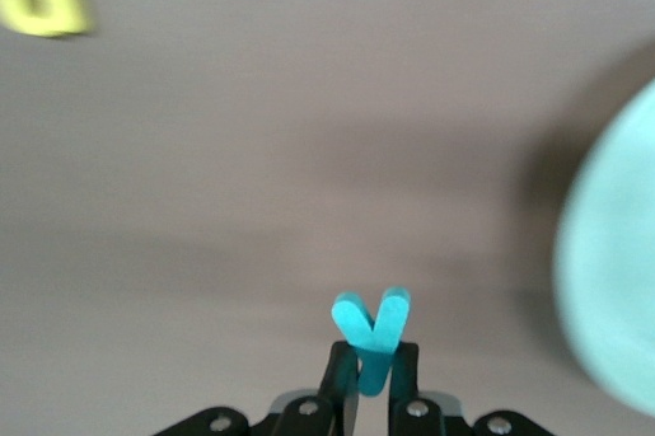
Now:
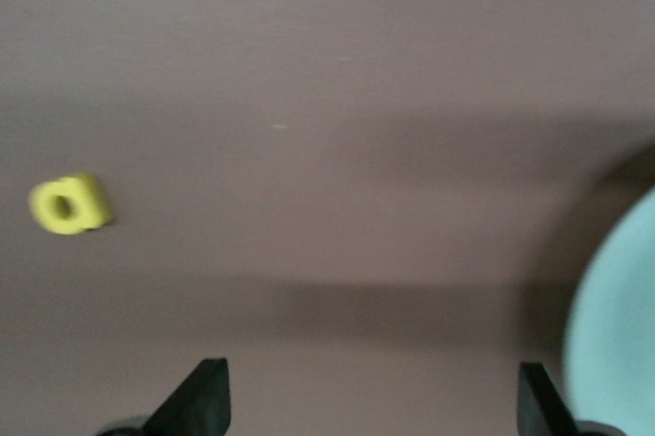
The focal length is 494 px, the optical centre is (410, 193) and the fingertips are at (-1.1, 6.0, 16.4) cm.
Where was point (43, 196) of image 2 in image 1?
out of view
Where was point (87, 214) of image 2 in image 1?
[63, 13]
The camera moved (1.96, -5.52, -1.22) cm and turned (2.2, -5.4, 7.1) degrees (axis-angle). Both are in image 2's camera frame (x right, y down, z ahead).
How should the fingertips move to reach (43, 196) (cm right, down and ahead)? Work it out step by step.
Same point in image 1: out of view, so can't triangulate
Depth ≈ 21.3 cm
Right of the camera ≈ -16.0 cm
Down from the camera ≈ 0.1 cm
Offset = (right, down, depth) - fingertips = (-16.0, 0.1, 21.3) - (-1.1, 6.0, 16.4) = (-14.9, -5.9, 4.9) cm
Between the fingers? no
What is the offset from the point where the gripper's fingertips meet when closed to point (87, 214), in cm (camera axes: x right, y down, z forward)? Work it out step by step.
Same point in image 1: (63, 13)
Lens distortion: small
Corrected for the turn = (63, 13) rotated by (-2.2, 5.4, -7.1) degrees = (115, 82)
Shift in y = 82 - 214 = -132 px
Pixels from centre = 82 - 193 = -111 px
Depth = (focal length * move down - pixels from centre * move ahead) / shift = (494 * (-5.52) - (-111) * (-1.22)) / (-132) = (-2726.88 - 135.42) / (-132) = -2862.3 / (-132) = 21.7 cm
Right of the camera = (x - centre x) * depth / focal length = (87 - 410) * 21.7 / 494 = -14.2 cm
Down from the camera = (y - centre y) * depth / focal length = (214 - 193) * 21.7 / 494 = 0.9 cm
Offset = (right, down, depth) - fingertips = (-14.2, 0.9, 21.7) - (-1.1, 6.0, 16.4) = (-13.1, -5.1, 5.3) cm
Between the fingers? no
